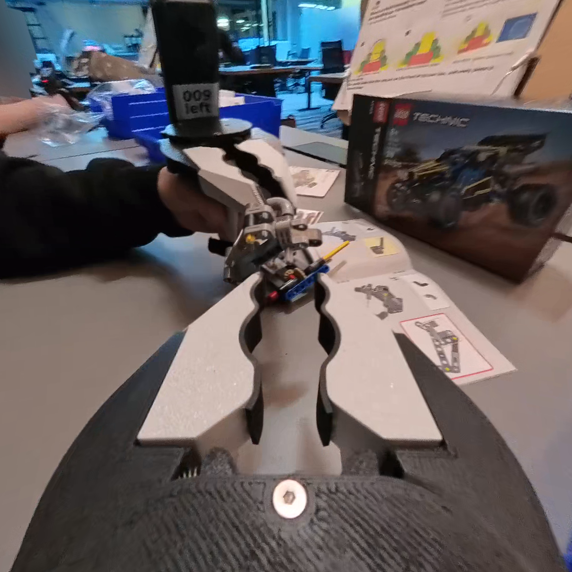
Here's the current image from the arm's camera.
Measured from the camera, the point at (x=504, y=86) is 0.34 metres away.
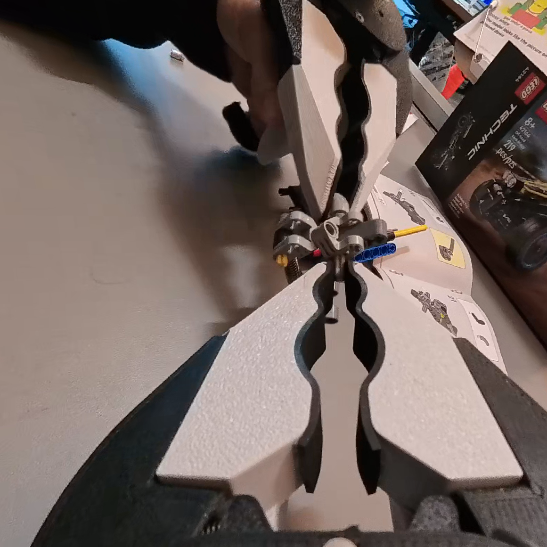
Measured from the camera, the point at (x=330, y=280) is 0.12 metres away.
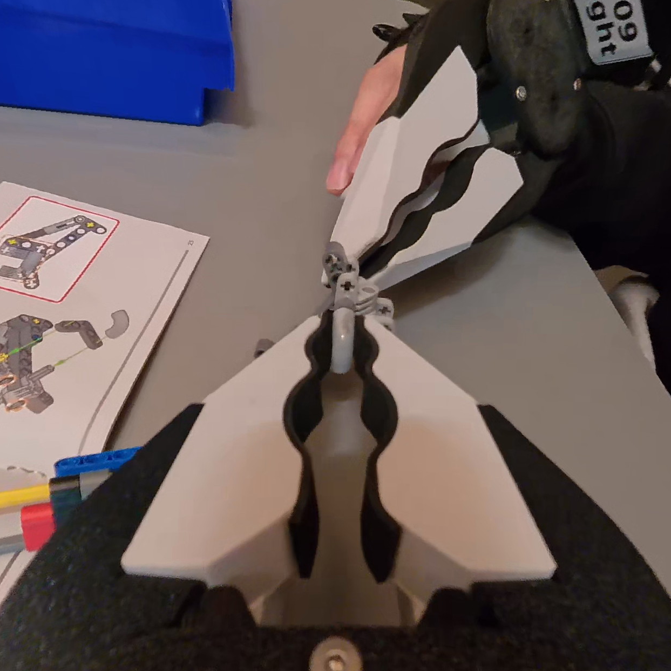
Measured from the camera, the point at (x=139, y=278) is 0.21 metres away.
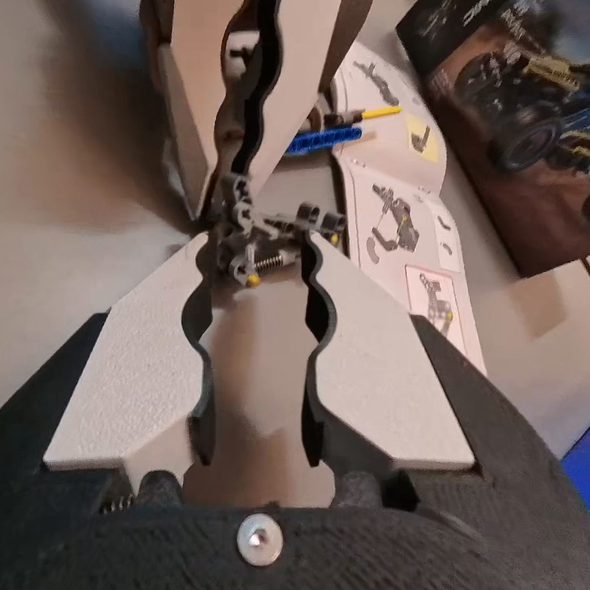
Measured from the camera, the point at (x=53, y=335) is 0.12 metres away.
